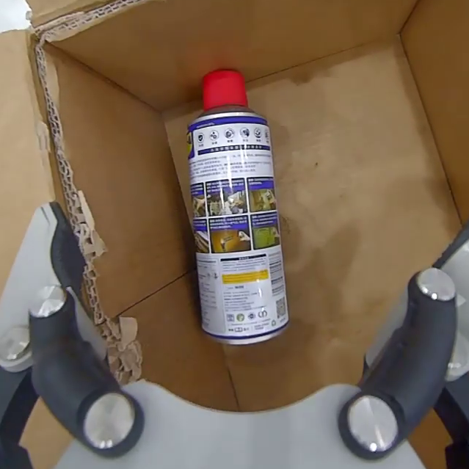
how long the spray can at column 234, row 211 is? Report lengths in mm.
Around 195 millimeters, longest side.

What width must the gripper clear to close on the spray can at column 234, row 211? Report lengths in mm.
60 millimeters

